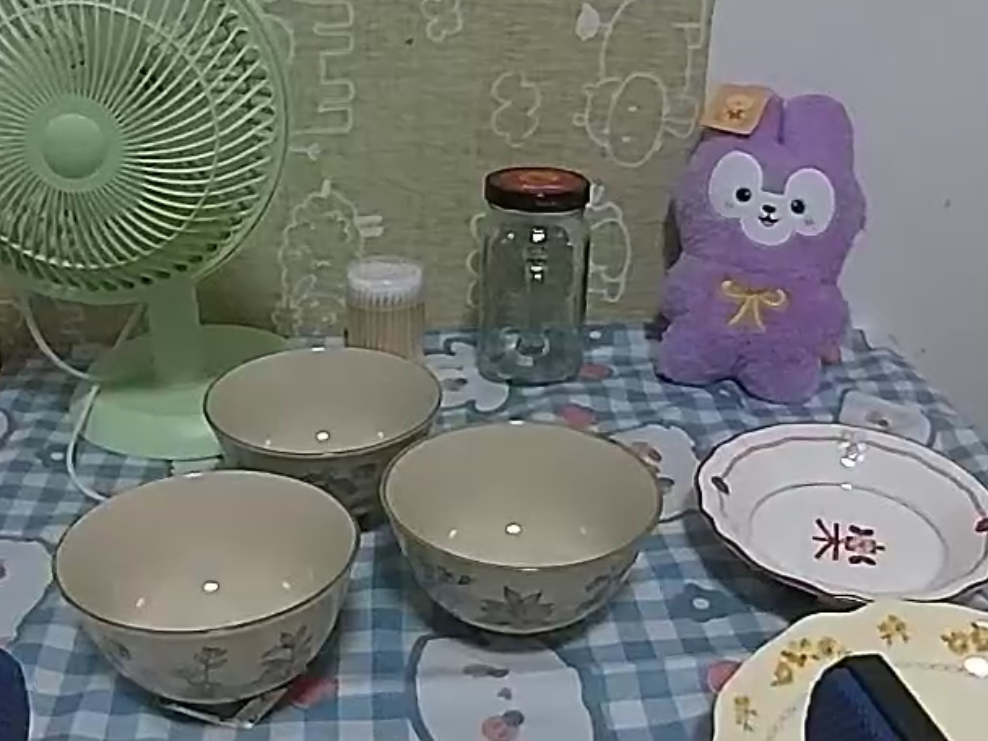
Question: If a robot told to pick up whichever of the purple plush toy @ x=767, y=207 or the small jar @ x=532, y=280 is on the right grabbed the wrong one, which did it grab?
Answer: the small jar

Question: If a cloth is pulled across the picture starting from the right edge, which gets covered first: the small jar @ x=532, y=280 or the green fan @ x=90, y=82?
Answer: the small jar

Question: Which of the purple plush toy @ x=767, y=207 or the green fan @ x=90, y=82 would a right-to-left scan of the image pass over first?
Answer: the purple plush toy

Question: Moving your eyes downward from the top of the picture, which do you hit first: the purple plush toy @ x=767, y=207 or the green fan @ x=90, y=82?
Answer: the green fan

